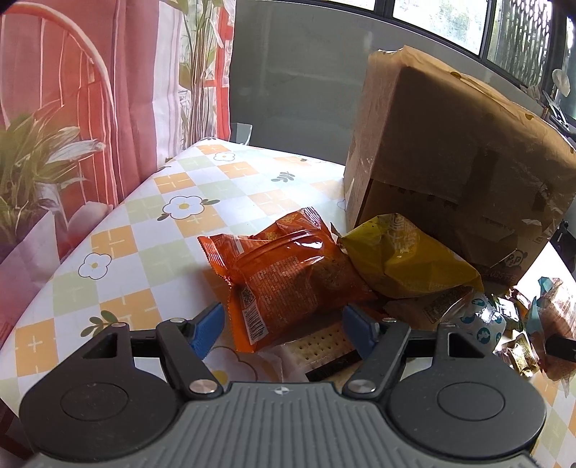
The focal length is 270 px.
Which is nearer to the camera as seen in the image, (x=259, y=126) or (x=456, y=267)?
(x=456, y=267)

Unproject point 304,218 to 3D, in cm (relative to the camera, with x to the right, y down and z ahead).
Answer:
(2.3, -2.6, 26.8)

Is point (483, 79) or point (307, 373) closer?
point (307, 373)

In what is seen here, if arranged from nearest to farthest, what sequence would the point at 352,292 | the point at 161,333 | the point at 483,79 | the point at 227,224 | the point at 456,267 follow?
the point at 161,333 < the point at 456,267 < the point at 352,292 < the point at 227,224 < the point at 483,79

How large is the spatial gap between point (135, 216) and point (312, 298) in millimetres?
249

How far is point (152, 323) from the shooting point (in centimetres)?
20.7

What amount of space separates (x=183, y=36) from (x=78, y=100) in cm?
29.0

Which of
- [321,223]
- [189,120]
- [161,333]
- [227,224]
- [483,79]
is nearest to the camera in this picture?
[161,333]

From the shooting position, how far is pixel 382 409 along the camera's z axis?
0.167ft

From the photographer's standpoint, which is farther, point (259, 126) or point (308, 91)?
point (259, 126)

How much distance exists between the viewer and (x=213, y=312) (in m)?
0.123

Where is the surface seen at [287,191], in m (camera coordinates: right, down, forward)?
(0.007, -0.079, 0.397)

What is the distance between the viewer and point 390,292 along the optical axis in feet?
0.697

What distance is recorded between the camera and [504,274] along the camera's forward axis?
0.284 metres

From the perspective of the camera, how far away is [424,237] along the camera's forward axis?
0.189 m

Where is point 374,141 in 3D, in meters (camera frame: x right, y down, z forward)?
(0.092, -0.102, 0.243)

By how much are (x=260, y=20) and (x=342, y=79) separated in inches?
21.21

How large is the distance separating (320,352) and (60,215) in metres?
0.326

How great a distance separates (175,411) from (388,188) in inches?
10.16

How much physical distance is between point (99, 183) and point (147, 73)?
0.195 meters

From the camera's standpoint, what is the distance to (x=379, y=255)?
0.622ft

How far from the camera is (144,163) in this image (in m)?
0.423

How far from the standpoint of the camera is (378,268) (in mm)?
190
